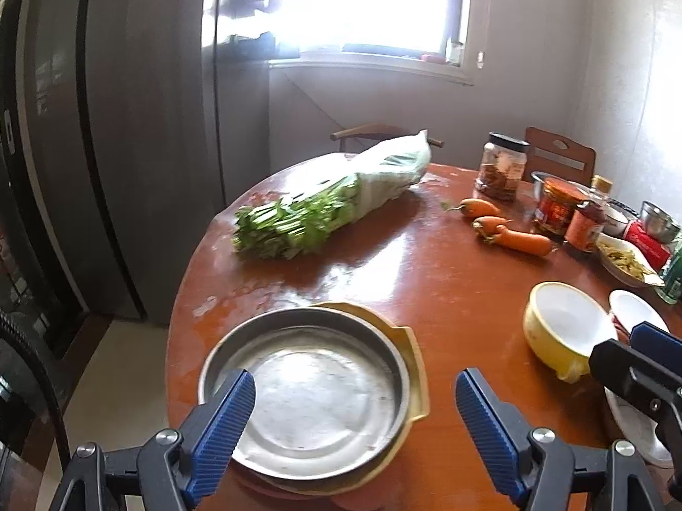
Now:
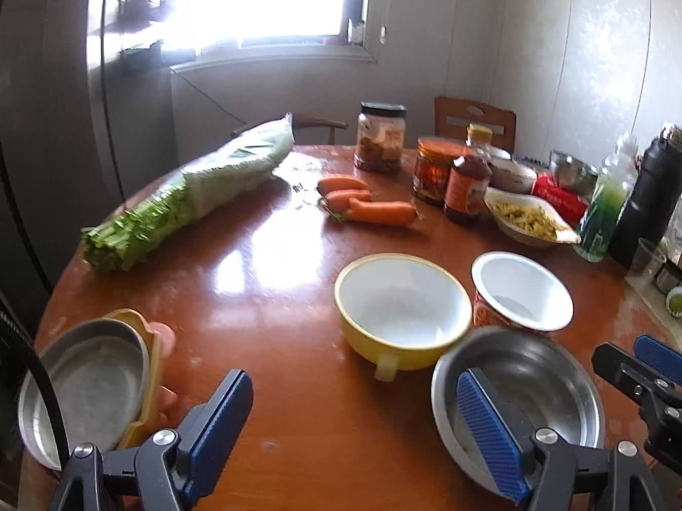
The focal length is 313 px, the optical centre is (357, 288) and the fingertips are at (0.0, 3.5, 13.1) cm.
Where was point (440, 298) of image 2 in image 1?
[588, 321]
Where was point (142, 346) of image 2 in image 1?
[385, 340]
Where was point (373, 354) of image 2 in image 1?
[564, 360]
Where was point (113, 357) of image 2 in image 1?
[322, 346]
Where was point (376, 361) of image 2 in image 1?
[564, 365]
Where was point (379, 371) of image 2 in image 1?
[569, 374]
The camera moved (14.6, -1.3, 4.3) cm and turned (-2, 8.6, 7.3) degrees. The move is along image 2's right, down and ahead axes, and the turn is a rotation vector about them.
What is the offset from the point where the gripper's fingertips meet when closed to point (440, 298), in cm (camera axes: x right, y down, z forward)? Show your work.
Same point in image 1: (588, 321)
Lens distortion: too large to triangulate
Depth by eye ≈ 27.9 cm
Right of the camera ≈ 7.6 cm
Down from the camera ≈ 0.9 cm
From the fingertips = (right, down, depth) - fingertips = (7.6, 0.9, 27.9) - (0.0, 3.5, 13.1) = (7.6, -2.6, 14.8) cm
Between the fingers? no
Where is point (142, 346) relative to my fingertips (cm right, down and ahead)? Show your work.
Same point in image 1: (385, 340)
Lens distortion: too large to triangulate
Depth by eye ≈ 18.2 cm
Right of the camera ≈ -15.4 cm
Down from the camera ≈ 4.1 cm
From the fingertips = (right, down, depth) - fingertips = (-15.4, 4.1, 18.2) - (0.0, 3.5, 13.1) = (-15.4, 0.6, 5.1) cm
Between the fingers? no
